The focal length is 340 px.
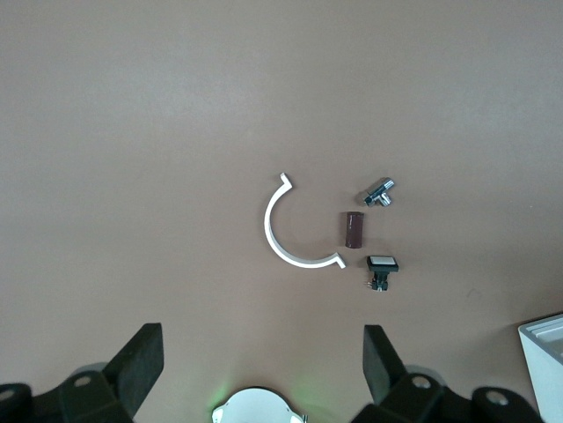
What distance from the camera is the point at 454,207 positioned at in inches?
23.48

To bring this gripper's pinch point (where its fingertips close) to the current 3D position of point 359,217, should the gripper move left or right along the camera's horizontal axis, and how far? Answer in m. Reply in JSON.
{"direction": "right", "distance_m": 0.141}

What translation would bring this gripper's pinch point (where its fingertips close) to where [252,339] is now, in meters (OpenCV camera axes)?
(-0.052, 0.185, 0.512)

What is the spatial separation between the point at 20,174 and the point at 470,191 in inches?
32.04

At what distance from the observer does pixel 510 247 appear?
0.607 meters

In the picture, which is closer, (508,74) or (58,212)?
(508,74)

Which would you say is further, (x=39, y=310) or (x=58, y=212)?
(x=39, y=310)

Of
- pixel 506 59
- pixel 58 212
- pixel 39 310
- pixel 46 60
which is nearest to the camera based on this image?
pixel 506 59

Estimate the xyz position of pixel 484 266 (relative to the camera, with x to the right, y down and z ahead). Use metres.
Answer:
(0.365, 0.093, 0.617)

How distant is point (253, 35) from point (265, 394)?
672mm

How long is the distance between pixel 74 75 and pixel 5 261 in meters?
0.391

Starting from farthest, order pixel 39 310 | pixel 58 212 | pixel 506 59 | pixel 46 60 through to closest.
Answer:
pixel 39 310 > pixel 58 212 > pixel 46 60 > pixel 506 59

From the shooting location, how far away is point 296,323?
2.178ft

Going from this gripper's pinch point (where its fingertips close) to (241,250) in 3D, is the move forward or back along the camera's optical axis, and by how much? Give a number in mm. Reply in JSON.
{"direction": "forward", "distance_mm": 472}

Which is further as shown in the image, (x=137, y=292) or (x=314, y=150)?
(x=137, y=292)

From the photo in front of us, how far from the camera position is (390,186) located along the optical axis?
1.903ft

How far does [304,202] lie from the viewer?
0.610m

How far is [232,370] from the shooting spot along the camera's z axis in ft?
2.280

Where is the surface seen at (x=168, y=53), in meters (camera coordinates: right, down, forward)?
(-0.194, -0.271, 0.567)

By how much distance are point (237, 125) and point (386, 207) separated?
11.68 inches

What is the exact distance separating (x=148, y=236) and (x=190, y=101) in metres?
0.260

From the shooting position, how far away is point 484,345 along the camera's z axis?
0.652 metres

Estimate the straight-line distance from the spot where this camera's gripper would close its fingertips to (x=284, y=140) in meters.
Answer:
0.465

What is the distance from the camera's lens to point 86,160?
2.017 ft

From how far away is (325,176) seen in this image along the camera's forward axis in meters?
0.598

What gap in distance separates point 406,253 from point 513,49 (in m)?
0.369

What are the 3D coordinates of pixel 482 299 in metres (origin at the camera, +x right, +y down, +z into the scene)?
(0.370, 0.156, 0.631)
